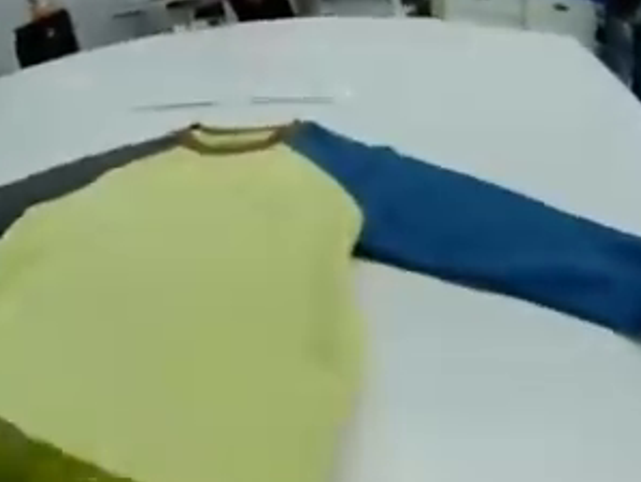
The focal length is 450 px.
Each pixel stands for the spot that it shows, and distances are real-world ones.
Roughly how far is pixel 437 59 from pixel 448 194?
0.402m

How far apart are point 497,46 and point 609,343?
651mm

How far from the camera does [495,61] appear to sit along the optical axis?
0.641 m

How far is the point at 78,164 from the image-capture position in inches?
18.75

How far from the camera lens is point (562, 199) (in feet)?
1.103

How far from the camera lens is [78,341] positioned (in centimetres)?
25.4

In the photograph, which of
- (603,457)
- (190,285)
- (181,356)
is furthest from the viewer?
(190,285)

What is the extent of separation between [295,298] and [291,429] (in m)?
0.089

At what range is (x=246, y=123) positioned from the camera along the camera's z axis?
50.0 cm

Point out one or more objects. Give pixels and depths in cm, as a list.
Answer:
- grey sleeve [31,196]: 43.2 cm
- blue sleeve [504,246]: 29.1 cm
- table [579,465]: 16.9 cm

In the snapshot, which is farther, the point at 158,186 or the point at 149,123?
the point at 149,123

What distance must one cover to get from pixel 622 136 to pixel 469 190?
0.255m

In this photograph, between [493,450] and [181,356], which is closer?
[493,450]

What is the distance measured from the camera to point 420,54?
0.672m

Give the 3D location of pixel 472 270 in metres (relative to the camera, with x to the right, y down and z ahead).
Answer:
(0.096, 0.016, 0.278)

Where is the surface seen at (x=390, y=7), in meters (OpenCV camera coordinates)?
(0.380, -1.185, 2.081)

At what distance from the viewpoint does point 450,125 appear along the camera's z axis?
1.481 ft

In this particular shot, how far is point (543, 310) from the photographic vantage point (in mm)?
247
